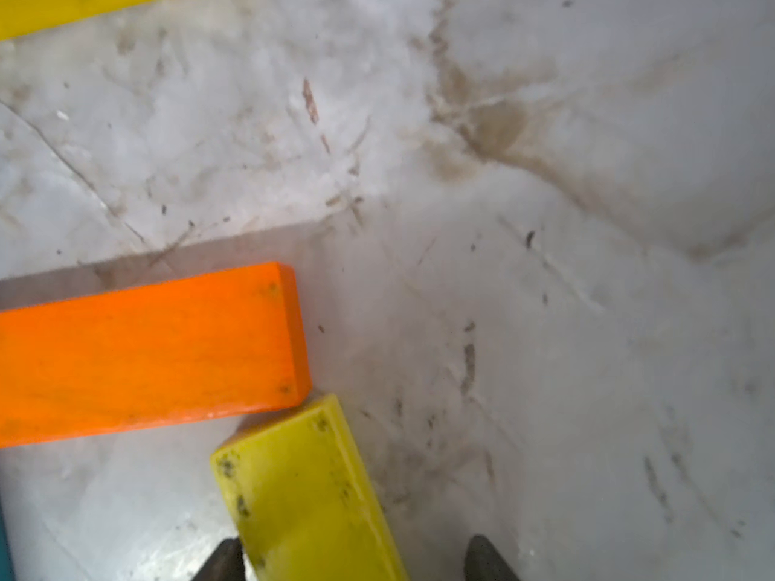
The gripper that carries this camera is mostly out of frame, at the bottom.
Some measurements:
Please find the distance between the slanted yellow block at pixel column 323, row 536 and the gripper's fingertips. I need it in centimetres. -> 1.6 centimetres
